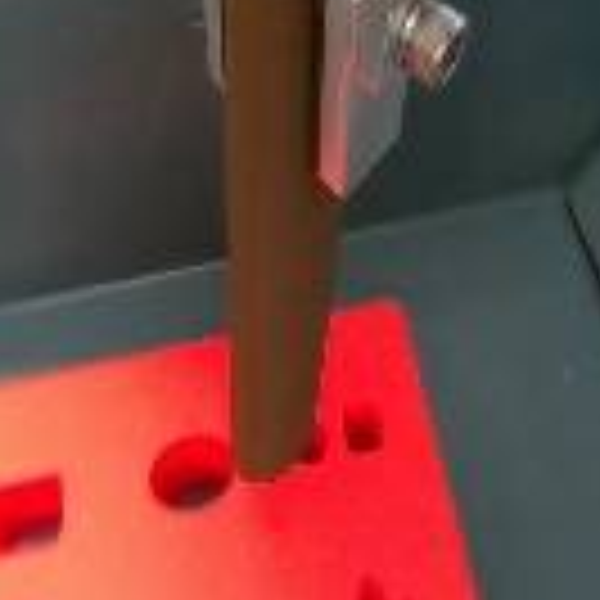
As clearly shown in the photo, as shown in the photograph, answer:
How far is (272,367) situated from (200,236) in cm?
22.6

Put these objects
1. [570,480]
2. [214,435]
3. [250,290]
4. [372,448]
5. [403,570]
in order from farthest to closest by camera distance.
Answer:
[570,480], [372,448], [214,435], [403,570], [250,290]

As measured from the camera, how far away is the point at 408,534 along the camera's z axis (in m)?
0.304

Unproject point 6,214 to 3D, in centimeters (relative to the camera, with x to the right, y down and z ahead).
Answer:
(-15.8, -3.5, 36.8)

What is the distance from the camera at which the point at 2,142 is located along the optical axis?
1.142ft

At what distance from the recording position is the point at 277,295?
0.545 feet

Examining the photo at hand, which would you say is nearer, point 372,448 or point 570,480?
point 372,448

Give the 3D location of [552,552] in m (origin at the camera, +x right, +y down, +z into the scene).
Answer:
(0.122, 0.092, 0.354)

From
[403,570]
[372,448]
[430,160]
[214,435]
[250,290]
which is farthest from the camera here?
[430,160]

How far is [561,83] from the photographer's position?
403 millimetres

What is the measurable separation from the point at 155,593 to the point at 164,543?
16 millimetres

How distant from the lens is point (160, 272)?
0.409 meters

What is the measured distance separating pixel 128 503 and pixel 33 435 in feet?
0.168

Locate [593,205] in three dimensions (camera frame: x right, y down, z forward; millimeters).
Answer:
(174, -43, 426)

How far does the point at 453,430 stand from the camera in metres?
0.378

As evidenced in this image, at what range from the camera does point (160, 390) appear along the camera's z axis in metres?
0.327

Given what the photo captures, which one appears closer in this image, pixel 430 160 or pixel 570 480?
pixel 570 480

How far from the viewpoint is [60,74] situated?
337mm

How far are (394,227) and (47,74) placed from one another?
211mm

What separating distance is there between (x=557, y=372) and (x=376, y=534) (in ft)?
0.487

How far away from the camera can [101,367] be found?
330mm

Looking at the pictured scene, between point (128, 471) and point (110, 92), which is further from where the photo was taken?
point (110, 92)
